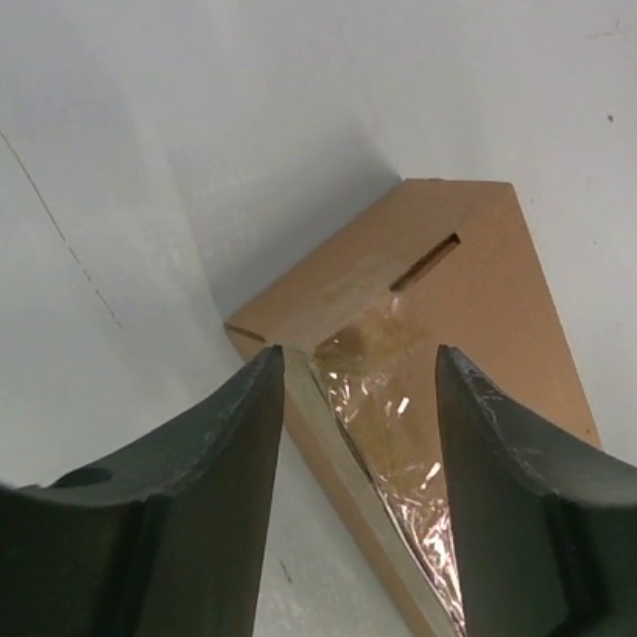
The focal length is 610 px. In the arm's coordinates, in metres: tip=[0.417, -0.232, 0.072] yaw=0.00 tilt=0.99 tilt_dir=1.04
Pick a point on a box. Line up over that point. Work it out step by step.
Box: at (433, 267)
Spot straight below the gripper: (331, 338)
Offset right in the picture: about 0.034 m
Offset up in the picture: about 0.017 m
Picture right, in the arm's axes = (cos(yaw), sin(yaw)) = (cos(0.00), sin(0.00)) = (1.000, 0.000)
Picture up, in the arm's axes = (-sin(yaw), cos(yaw)) = (0.000, 1.000)
Move = offset right * picture right + offset up * picture up = 0.034 * (1.000, 0.000) + 0.017 * (0.000, 1.000) = (0.034, 0.017) m
Goal = tip + move = (0.417, -0.232) + (0.034, 0.017) = (0.451, -0.215) m
Length of the move = sqrt(0.034^2 + 0.017^2) = 0.038 m
Lined up already (within 0.02 m)? 0.038 >= 0.02, so no
